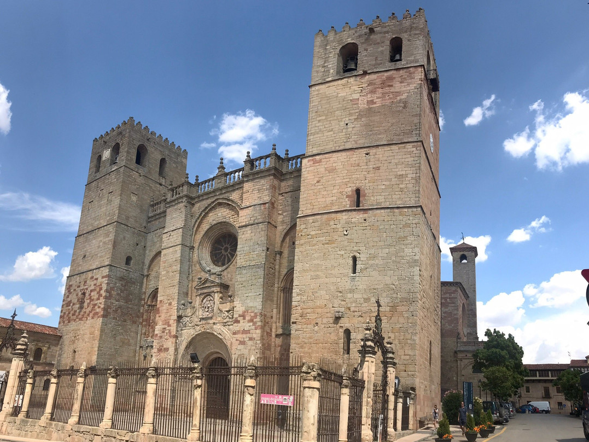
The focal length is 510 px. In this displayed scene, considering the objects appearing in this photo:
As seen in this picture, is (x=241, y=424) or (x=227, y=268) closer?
(x=241, y=424)

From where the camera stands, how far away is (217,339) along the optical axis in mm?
18314

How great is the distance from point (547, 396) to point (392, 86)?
41.1 metres

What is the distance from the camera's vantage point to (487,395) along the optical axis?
3048 centimetres

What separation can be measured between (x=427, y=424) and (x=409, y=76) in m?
10.9

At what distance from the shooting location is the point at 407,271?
1465cm

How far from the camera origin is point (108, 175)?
2482 centimetres

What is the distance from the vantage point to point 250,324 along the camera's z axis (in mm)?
16907

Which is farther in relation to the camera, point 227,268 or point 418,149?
point 227,268

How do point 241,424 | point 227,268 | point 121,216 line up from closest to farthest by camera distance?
point 241,424
point 227,268
point 121,216

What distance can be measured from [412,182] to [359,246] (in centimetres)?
253

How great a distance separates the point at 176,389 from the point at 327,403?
16.6ft

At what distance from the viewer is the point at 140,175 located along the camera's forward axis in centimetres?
2466

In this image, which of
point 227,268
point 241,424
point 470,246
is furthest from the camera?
point 470,246

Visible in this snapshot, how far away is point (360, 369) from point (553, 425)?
1403 cm

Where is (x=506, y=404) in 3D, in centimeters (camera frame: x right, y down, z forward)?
(1167, 1009, 2815)

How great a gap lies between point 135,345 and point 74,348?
103 inches

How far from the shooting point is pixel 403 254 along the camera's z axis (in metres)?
14.8

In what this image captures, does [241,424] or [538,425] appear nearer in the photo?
[241,424]

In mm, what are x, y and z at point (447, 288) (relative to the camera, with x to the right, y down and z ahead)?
(9791, 4299, 32838)

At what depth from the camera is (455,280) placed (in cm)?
4081

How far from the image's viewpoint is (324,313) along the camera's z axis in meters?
15.3

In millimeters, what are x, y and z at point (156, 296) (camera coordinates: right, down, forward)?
(-6217, 3393, 23097)
